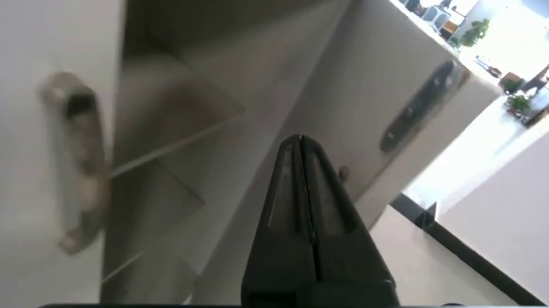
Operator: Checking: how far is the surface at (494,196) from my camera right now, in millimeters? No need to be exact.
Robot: I'd say 1016 mm.
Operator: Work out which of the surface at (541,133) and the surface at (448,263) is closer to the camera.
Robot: The surface at (541,133) is closer to the camera.
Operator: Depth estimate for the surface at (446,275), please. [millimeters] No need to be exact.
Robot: Depth: 1058 mm.
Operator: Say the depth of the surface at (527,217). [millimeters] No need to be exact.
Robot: Looks like 972 mm.
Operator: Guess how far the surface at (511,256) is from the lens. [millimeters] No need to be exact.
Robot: Estimated at 1025 mm.
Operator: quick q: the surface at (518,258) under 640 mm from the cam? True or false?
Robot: False.
